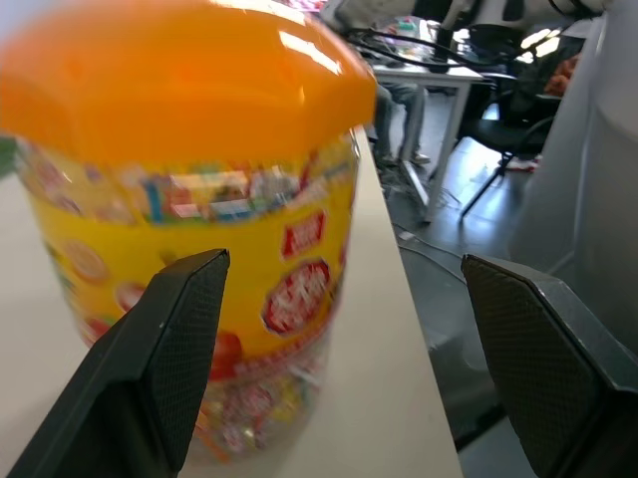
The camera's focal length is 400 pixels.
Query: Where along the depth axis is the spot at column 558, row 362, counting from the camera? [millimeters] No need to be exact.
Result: 65 mm
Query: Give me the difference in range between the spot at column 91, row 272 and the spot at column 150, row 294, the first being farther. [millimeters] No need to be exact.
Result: 45 mm
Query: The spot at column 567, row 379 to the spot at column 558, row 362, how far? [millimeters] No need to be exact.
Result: 3 mm
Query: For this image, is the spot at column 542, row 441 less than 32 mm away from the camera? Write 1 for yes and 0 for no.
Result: 0
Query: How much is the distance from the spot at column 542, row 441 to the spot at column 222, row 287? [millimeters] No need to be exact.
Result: 72 mm
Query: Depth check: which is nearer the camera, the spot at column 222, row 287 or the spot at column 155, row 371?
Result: The spot at column 155, row 371
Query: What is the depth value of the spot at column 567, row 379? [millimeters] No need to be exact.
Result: 63 mm
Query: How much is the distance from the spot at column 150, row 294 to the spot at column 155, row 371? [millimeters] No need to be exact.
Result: 17 mm
